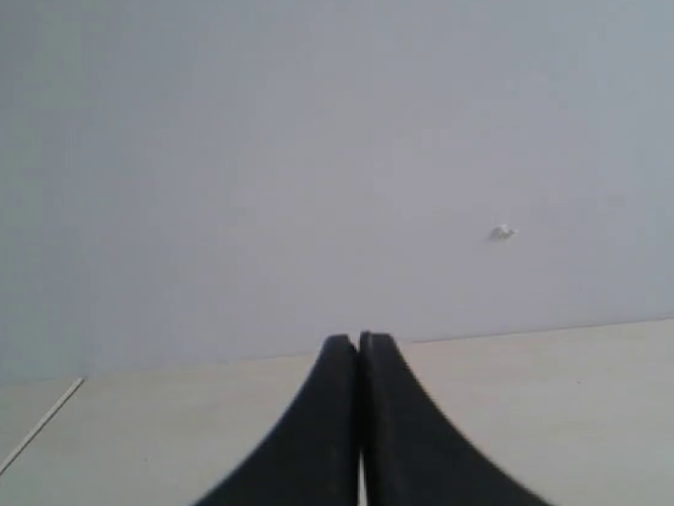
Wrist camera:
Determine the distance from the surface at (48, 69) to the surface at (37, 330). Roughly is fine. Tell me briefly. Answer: Somewhere around 30 centimeters.
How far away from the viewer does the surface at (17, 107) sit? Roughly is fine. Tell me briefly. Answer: Looks like 61 centimeters.
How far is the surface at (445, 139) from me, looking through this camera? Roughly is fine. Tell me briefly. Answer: That's 63 centimeters.
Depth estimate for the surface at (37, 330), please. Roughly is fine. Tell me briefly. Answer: Somewhere near 71 centimeters.
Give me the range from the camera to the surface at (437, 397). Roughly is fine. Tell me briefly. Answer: The surface at (437, 397) sits about 60 centimeters away.
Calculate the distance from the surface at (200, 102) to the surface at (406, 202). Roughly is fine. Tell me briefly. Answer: Roughly 24 centimeters in a straight line.
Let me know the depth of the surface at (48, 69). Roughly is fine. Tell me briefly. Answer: Its depth is about 60 centimeters.
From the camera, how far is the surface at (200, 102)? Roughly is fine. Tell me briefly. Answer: The depth is 61 centimeters.
